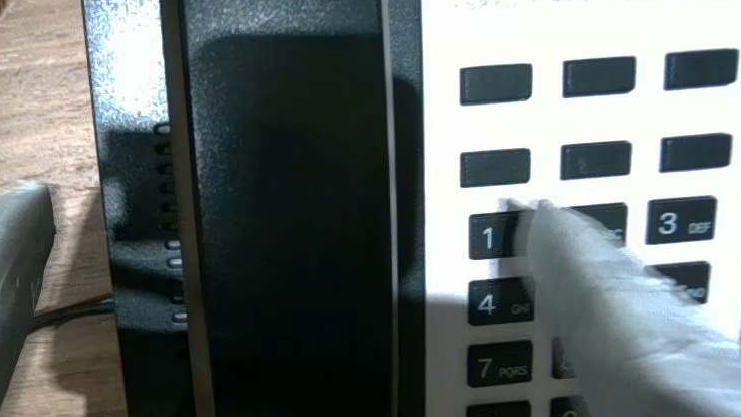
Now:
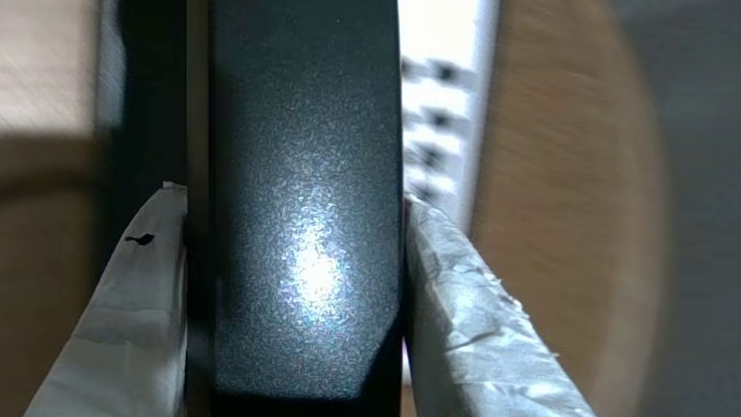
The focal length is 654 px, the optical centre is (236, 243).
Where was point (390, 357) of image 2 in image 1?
on the gripper
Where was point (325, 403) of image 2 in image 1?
moved
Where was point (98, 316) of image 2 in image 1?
on the gripper
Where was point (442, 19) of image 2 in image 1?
out of view
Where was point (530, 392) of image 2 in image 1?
on the gripper
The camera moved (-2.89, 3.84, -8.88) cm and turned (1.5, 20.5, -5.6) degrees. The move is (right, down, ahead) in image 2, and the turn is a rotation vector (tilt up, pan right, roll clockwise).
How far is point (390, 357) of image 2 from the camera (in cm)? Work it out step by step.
Match in image 1: it moves with the camera, so can't triangulate
Depth ≈ 9.3 cm
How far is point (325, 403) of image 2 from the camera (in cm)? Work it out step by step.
Match in image 1: it moved, so can't triangulate
Depth ≈ 9.2 cm
